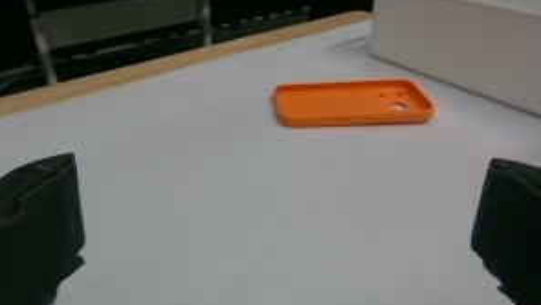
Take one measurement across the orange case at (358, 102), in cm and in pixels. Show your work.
Real size ≈ 15.4 cm
Endpoints: (276, 105), (428, 100)
Apparent size = √((428 - 276)² + (105 - 100)²) = 152 px
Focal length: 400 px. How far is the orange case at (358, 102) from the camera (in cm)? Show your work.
Distance = focal length · real size / apparent size = 400 · 15.4 / 152 = 40.5 cm
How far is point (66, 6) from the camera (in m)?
1.624
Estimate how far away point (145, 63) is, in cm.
56.8
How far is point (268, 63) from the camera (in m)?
0.511
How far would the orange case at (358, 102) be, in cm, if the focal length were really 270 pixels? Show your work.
Distance = focal length · real size / apparent size = 270 · 15.4 / 152 = 27.4 cm
